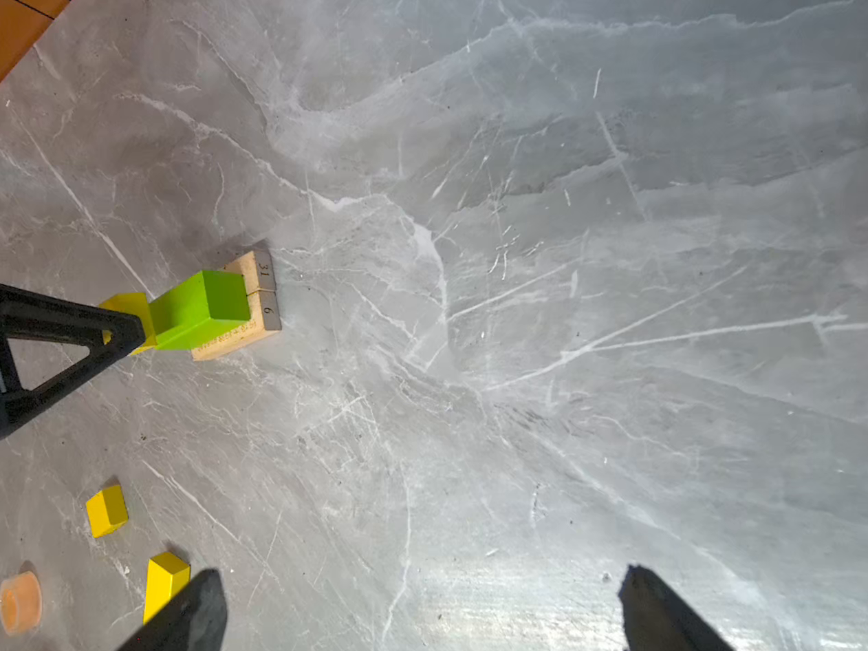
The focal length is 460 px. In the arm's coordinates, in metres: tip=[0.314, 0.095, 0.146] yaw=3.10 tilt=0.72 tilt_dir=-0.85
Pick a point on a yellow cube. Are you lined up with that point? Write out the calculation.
Yellow cube: at (170, 572)
Going straight down, the gripper lands at: (572, 458)
Gap right in the picture ≈ -0.283 m
Gap up in the picture ≈ -0.106 m
Picture right, in the arm's axes = (cos(yaw), sin(yaw)) = (cos(3.10), sin(3.10)) = (-0.999, 0.042)
Picture up, in the arm's axes = (-sin(yaw), cos(yaw)) = (-0.042, -0.999)
Move = gap right × picture right + gap up × picture up = -0.283 × (-0.999, 0.042) + (-0.106) × (-0.042, -0.999) = (0.287, 0.094) m
Goal = tip + move = (0.314, 0.095) + (0.287, 0.094) = (0.601, 0.189) m
Length of the move = √(0.287² + 0.094²) = 0.302 m
Lined up (within 0.02 m)? 0.302 ≥ 0.02, so no
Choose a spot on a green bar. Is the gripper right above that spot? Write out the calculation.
Green bar: at (202, 308)
Going straight down, the gripper lands at: (572, 458)
Gap right in the picture ≈ -0.200 m
Gap up in the picture ≈ 0.068 m
Picture right, in the arm's axes = (cos(yaw), sin(yaw)) = (cos(3.10), sin(3.10)) = (-0.999, 0.042)
Picture up, in the arm's axes = (-sin(yaw), cos(yaw)) = (-0.042, -0.999)
Move = gap right × picture right + gap up × picture up = -0.200 × (-0.999, 0.042) + 0.068 × (-0.042, -0.999) = (0.197, -0.076) m
Goal = tip + move = (0.314, 0.095) + (0.197, -0.076) = (0.511, 0.019) m
Length of the move = √(0.197² + (-0.076)²) = 0.211 m
Lined up (within 0.02 m)? 0.211 ≥ 0.02, so no
